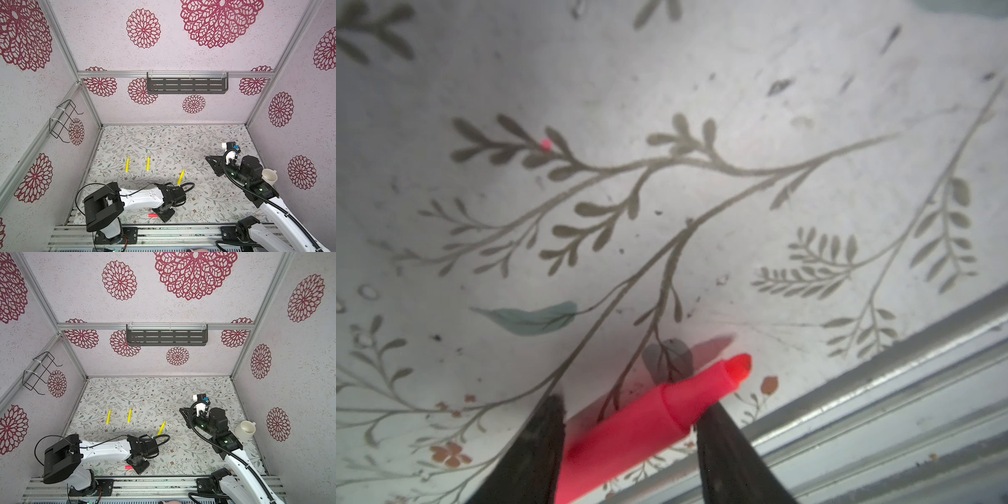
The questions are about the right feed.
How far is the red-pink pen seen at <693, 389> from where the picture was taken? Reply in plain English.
Its depth is about 8.5 cm.

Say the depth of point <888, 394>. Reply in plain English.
It's about 10.5 cm away.

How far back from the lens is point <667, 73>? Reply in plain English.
I'd say 5.3 cm.

